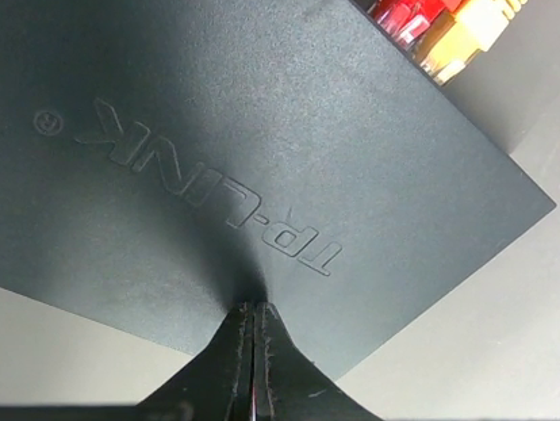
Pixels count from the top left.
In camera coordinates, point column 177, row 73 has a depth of 10.3 cm.
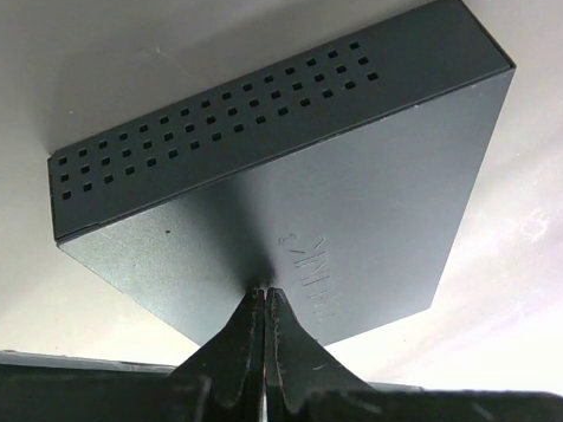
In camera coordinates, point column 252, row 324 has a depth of 10.9 cm.
